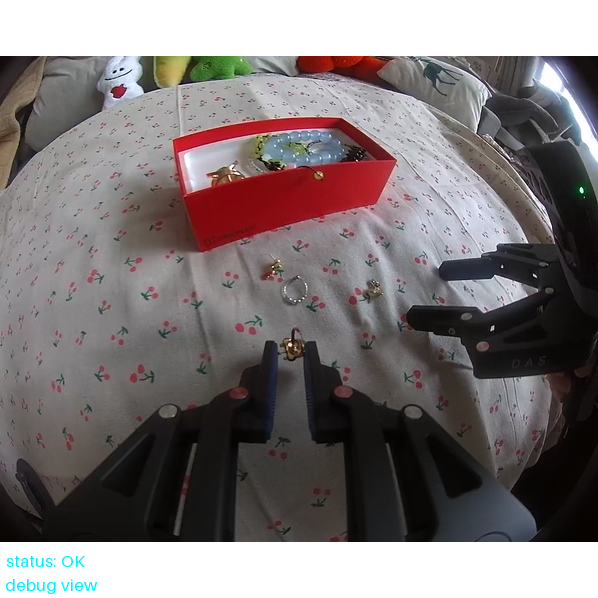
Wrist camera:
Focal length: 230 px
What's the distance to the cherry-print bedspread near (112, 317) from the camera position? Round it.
12 cm
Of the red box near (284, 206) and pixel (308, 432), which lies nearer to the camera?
pixel (308, 432)
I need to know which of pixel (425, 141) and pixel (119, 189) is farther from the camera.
pixel (425, 141)
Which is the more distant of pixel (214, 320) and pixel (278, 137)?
pixel (278, 137)
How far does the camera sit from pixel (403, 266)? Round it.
17 cm
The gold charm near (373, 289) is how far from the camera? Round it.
16 cm
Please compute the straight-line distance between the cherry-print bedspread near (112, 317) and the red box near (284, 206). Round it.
15 cm
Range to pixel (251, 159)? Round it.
17 cm
